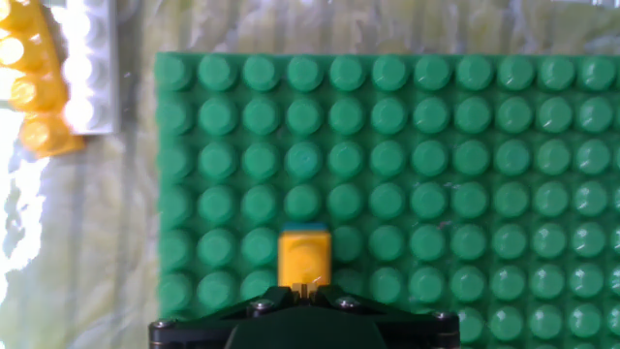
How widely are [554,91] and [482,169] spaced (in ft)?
0.263

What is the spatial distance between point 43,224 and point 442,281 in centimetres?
32.7

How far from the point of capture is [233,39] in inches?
14.61

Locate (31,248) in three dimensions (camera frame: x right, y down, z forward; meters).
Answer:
(-0.237, 0.065, 0.369)

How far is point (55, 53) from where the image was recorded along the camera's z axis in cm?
36.2

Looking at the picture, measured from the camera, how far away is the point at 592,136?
335 millimetres

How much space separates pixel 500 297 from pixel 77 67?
0.363 m

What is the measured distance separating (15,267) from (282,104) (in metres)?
0.266

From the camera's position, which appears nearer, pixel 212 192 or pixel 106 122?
pixel 212 192

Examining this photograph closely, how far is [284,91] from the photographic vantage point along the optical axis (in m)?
0.320

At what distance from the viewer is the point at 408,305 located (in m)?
0.331

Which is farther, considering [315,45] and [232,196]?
[315,45]

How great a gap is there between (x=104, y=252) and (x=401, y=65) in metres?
0.287

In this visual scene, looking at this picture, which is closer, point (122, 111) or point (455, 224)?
point (455, 224)

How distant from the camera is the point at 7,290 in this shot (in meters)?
0.370

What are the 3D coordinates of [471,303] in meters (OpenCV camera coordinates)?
(0.121, 0.101, 0.335)

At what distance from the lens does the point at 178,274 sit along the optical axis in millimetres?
319

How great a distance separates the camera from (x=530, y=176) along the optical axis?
0.334 m

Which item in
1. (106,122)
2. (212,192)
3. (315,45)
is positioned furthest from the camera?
(315,45)

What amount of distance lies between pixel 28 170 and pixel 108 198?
0.069 metres

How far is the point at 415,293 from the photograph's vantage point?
32.8 cm

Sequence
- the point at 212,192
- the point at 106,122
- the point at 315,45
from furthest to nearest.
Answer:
the point at 315,45 → the point at 106,122 → the point at 212,192

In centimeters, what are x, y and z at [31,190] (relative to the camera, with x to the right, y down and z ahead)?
(-23.5, 1.6, 36.7)
